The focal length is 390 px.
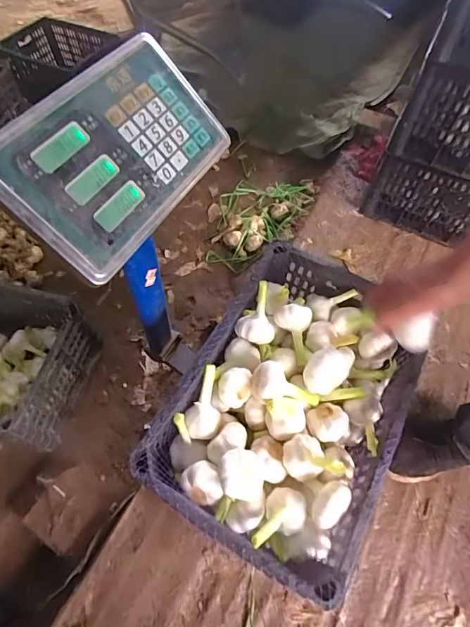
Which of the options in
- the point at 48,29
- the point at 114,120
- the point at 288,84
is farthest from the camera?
the point at 288,84

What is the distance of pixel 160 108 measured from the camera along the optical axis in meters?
0.397

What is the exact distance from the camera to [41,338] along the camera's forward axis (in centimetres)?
97.9

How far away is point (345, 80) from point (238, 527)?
7.107 feet

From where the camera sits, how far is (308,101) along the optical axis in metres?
1.928

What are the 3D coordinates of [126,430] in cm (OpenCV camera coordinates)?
(-25.9, 26.6, 95.9)

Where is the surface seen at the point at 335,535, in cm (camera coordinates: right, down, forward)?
(13.1, 28.5, 55.2)

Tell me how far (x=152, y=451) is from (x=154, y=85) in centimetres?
45.0

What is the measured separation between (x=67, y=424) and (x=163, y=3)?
150.2cm

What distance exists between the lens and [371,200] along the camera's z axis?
3.626ft

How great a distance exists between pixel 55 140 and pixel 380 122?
1.396 meters

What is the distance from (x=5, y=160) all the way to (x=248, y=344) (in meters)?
0.433

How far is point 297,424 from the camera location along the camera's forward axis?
1.922 ft

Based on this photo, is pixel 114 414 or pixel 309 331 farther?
pixel 114 414

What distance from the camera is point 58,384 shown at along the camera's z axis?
34.42 inches

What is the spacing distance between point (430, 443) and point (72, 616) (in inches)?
28.10

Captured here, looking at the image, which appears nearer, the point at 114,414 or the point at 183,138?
the point at 183,138

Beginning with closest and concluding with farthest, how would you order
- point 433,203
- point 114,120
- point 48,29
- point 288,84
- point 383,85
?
point 114,120, point 433,203, point 48,29, point 383,85, point 288,84

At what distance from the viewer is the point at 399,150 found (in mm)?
924

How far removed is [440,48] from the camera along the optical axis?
71.4cm

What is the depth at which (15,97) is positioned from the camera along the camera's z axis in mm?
1415

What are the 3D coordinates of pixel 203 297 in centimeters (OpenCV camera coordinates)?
(-9.0, -5.8, 111.6)

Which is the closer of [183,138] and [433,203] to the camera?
[183,138]
